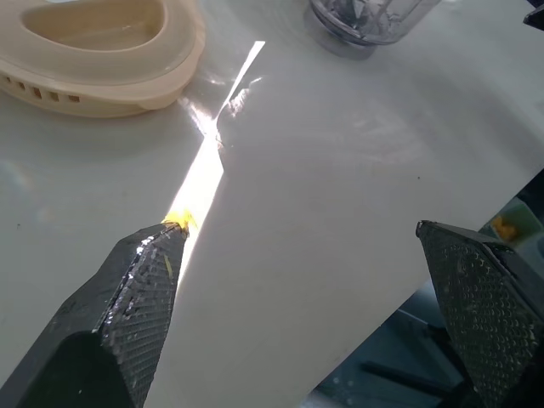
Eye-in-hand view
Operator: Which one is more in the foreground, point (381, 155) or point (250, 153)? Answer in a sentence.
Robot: I'd say point (250, 153).
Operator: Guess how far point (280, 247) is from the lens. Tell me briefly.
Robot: 183 millimetres, roughly.
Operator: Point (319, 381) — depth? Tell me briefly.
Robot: Around 159 millimetres.
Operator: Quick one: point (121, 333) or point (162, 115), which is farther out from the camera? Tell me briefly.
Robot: point (162, 115)
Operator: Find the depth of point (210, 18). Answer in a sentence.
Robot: The depth is 260 millimetres.
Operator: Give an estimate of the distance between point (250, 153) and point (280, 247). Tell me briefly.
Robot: Estimated: 63 millimetres.
